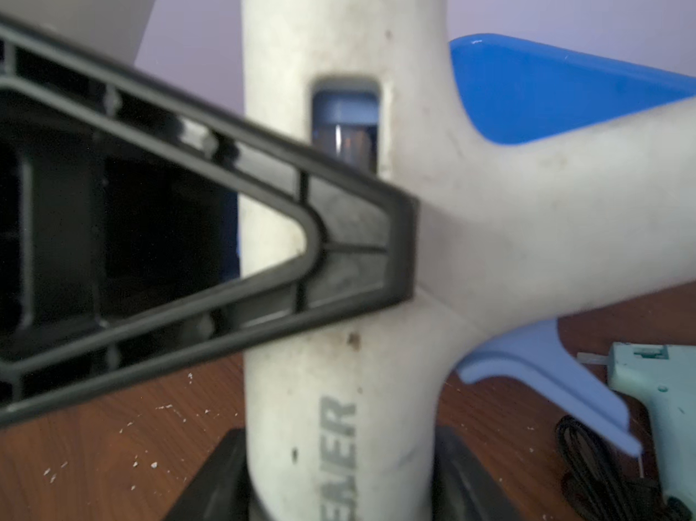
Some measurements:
(1) For the next grasp on the pale blue-green glue gun, shift left or shift right?
Solution: right
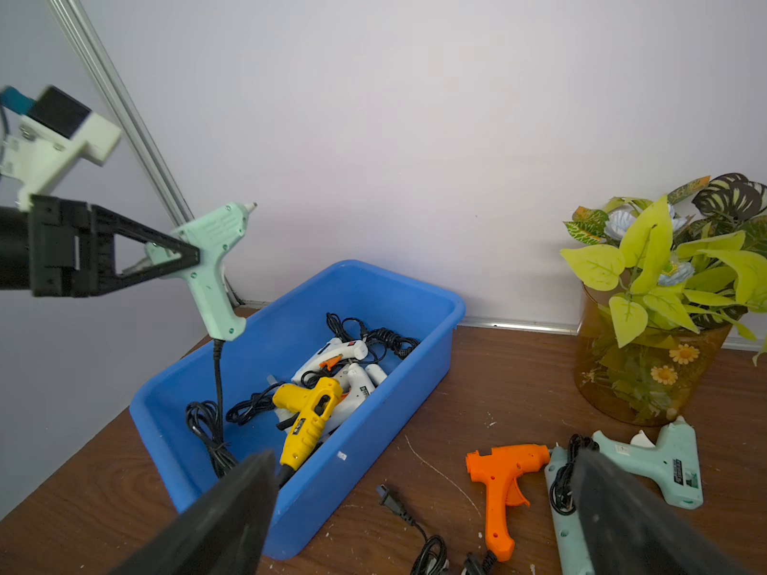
(2) For the next grasp on the pale blue glue gun @ (664, 462), shift left or shift right?
Solution: right
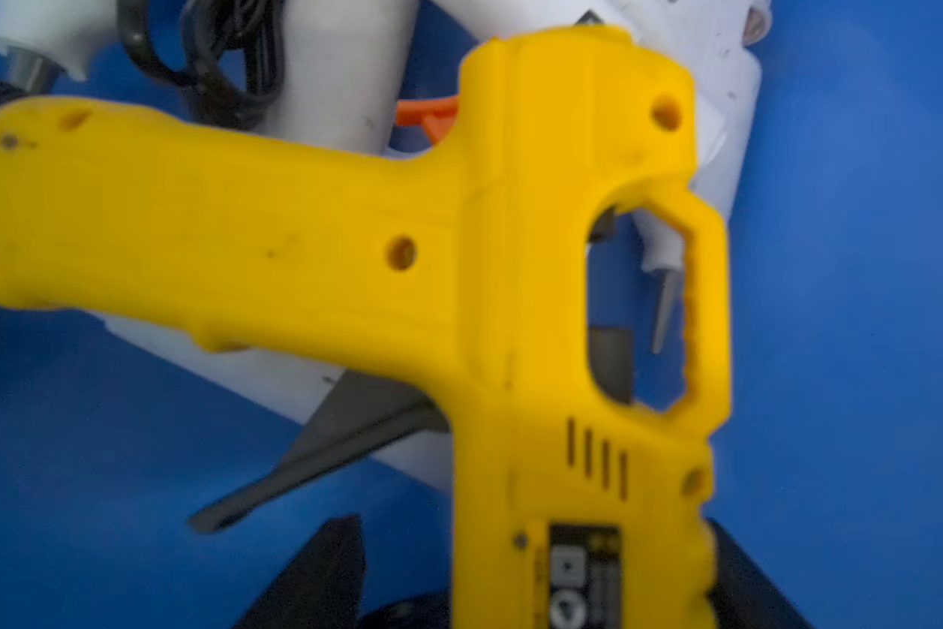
(3) For the next grasp on the yellow glue gun, shift left or shift right?
Solution: left
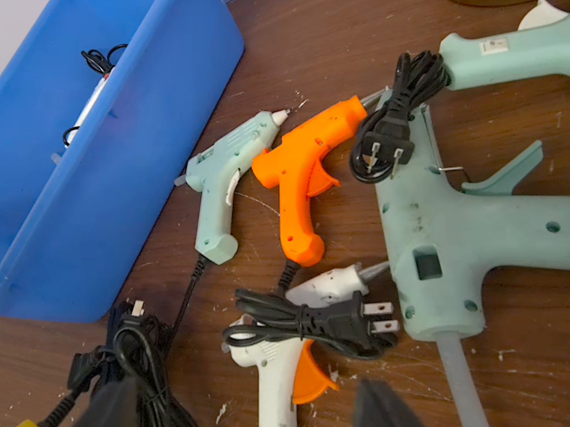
(4) For the next grasp on the small mint gun @ (216, 169), shift left or shift right?
Solution: left
